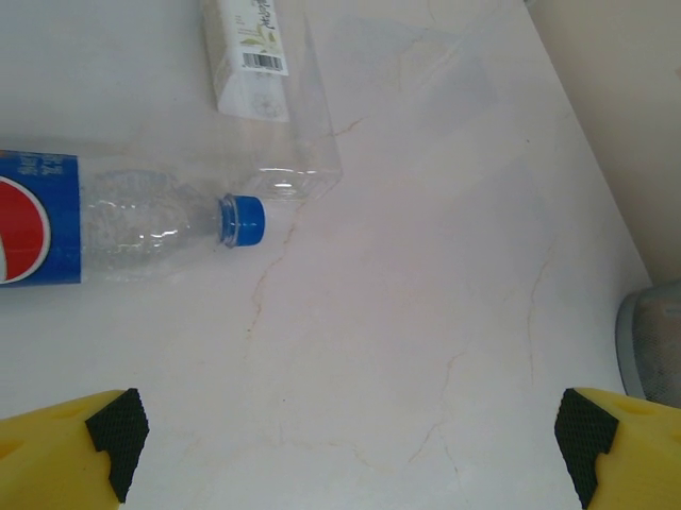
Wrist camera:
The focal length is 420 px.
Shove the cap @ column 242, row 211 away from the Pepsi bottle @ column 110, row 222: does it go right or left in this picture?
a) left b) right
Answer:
b) right
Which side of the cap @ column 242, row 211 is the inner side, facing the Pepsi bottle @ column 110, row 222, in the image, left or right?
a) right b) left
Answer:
b) left
